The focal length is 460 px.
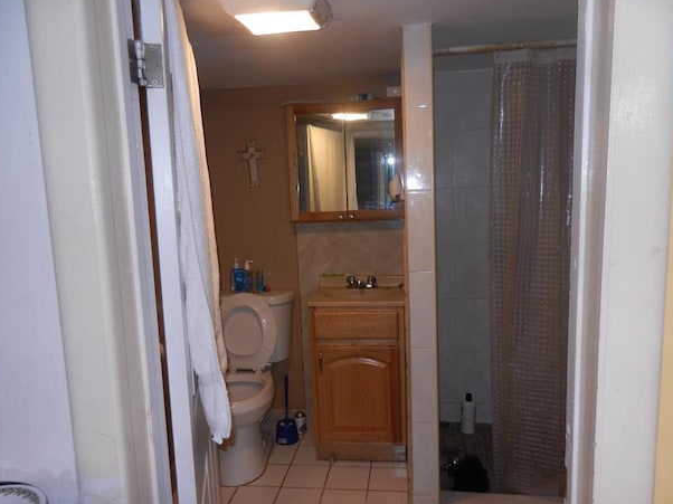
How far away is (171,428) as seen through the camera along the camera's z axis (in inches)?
36.6

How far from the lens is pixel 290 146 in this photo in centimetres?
253

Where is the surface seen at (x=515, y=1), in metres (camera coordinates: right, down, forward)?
(0.59, -0.83, 1.51)

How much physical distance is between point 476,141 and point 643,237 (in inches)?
74.6

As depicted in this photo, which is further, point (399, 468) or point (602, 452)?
point (399, 468)

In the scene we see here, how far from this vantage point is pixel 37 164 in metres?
0.70

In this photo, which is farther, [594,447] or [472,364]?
[472,364]

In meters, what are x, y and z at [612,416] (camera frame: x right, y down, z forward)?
(0.41, 0.24, 0.67)

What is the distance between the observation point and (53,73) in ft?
2.21

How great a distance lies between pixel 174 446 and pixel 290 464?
5.51 ft

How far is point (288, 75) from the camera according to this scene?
233 cm

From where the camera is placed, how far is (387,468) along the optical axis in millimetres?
2301

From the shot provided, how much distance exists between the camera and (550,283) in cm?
189

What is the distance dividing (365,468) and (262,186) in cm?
161

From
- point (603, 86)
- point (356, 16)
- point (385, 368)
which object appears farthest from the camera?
point (385, 368)

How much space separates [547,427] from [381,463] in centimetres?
85

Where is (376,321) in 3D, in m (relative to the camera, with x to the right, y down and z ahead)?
(0.19, 0.34, 2.21)

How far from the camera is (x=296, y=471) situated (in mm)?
2322

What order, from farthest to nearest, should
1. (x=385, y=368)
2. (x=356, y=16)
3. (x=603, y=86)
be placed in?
(x=385, y=368), (x=356, y=16), (x=603, y=86)

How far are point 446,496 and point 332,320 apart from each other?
92 cm

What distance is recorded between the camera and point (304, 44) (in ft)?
6.12

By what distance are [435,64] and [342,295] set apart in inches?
48.9

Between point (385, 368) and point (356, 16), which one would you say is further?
point (385, 368)
